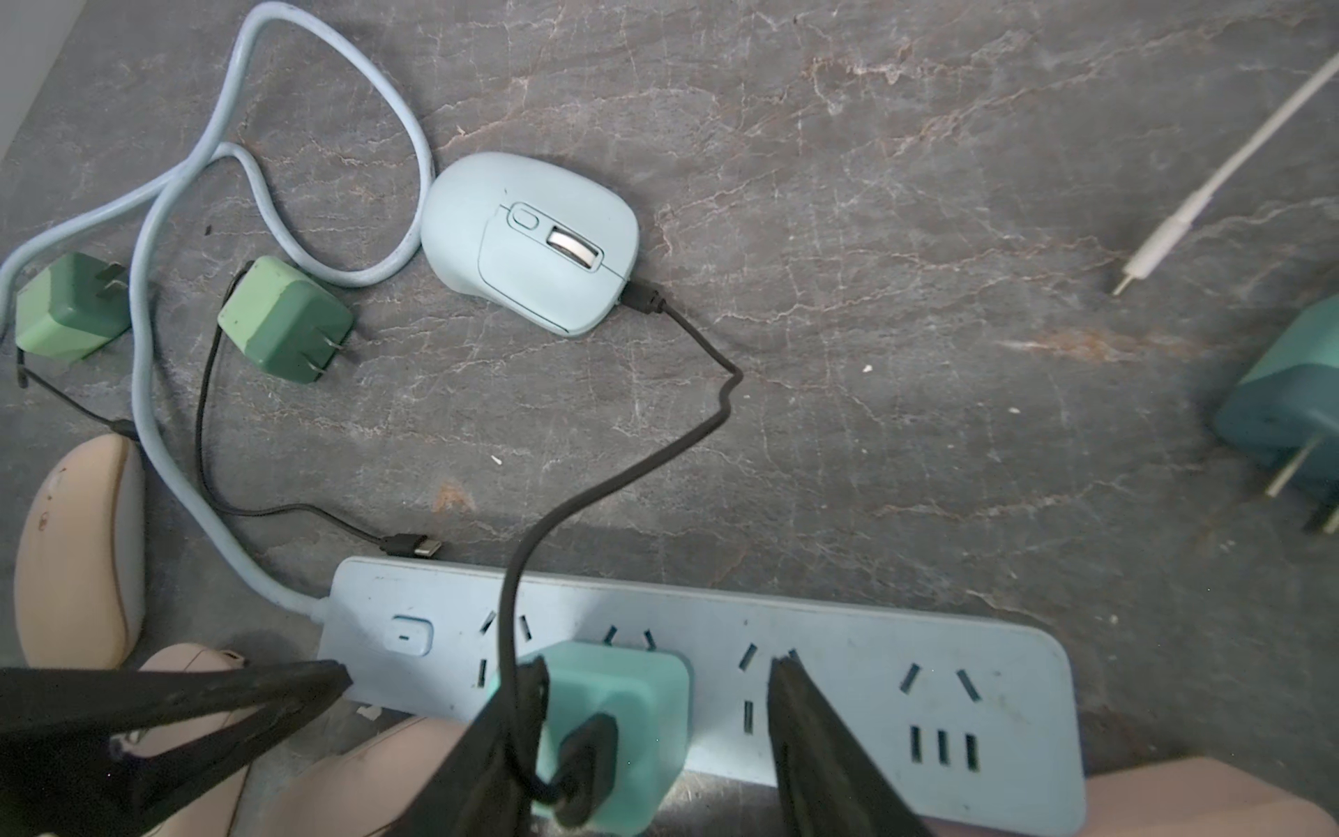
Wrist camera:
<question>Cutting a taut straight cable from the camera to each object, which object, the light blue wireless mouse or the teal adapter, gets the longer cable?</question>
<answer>the light blue wireless mouse</answer>
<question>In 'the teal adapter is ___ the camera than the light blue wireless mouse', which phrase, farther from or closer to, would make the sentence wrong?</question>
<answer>farther from</answer>
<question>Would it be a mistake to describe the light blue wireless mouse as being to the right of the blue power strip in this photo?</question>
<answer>yes</answer>
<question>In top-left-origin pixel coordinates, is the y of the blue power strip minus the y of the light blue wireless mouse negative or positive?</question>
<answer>positive</answer>
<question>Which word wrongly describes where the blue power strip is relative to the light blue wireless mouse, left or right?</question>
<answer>left</answer>
